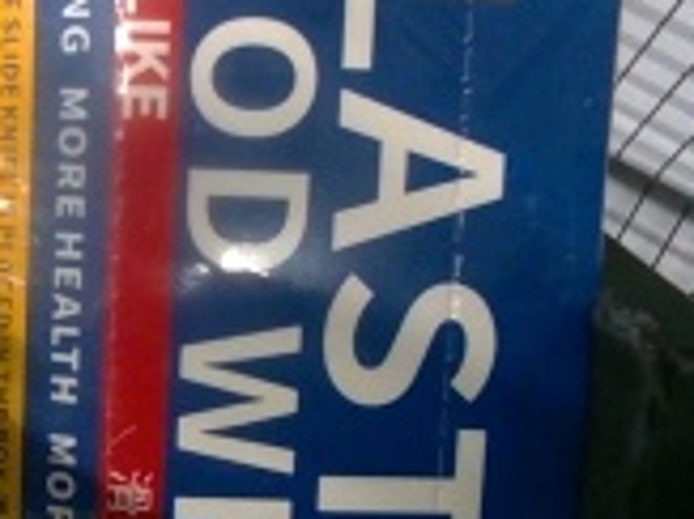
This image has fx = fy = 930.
Tell me how far into the scene the box @ x=317, y=206 sits, measured from the camera. Report lengths in inches. Answer in a sentence.
=> From the look of it, the box @ x=317, y=206 is 2.6 inches from the camera.
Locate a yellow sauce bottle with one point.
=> I'd need a view that shows the yellow sauce bottle, and this one doesn't.
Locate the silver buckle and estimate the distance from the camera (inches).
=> I'd need a view that shows the silver buckle, and this one doesn't.
